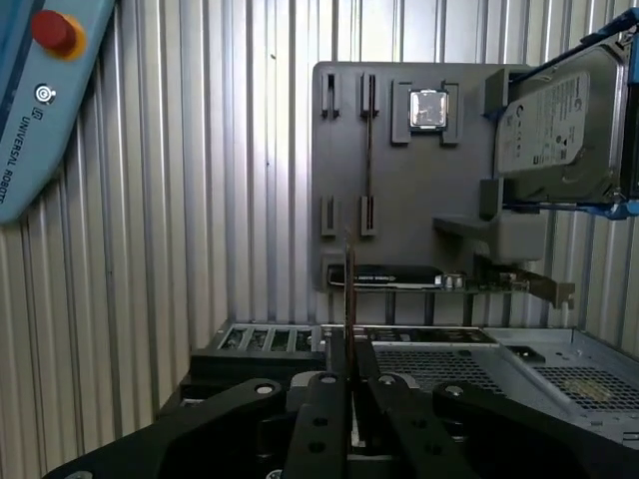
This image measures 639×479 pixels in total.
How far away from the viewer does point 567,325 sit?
0.397 metres

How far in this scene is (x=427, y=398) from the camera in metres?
0.099

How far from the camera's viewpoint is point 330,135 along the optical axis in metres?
0.362

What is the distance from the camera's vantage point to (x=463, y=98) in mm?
361

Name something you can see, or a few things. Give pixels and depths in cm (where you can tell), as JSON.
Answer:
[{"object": "green expansion card", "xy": [439, 282], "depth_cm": 31.2}, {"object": "processor chip", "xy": [428, 109], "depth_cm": 35.1}, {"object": "ram", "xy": [349, 284]}, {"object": "tray", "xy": [399, 200], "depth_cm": 37.1}, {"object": "blue teach pendant", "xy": [40, 100], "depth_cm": 32.7}]

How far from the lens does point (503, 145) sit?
345 mm

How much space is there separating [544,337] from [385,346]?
0.574 ft

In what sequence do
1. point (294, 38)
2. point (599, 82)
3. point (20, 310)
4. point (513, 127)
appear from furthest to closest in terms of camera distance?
point (20, 310) > point (294, 38) > point (513, 127) > point (599, 82)

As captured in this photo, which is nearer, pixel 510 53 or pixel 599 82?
pixel 599 82

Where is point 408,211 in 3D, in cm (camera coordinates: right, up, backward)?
(8.4, 3.1, -37.3)

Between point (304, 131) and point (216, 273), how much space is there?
6.32 inches

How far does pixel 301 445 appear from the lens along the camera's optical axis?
79 mm

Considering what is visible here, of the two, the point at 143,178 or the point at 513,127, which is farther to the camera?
the point at 143,178

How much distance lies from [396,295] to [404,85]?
0.197 meters

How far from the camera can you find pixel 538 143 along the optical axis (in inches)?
11.63

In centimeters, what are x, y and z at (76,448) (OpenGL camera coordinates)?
(-25.3, -21.2, -40.5)

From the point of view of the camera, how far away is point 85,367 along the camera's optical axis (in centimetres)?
39.4

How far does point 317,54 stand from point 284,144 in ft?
0.287
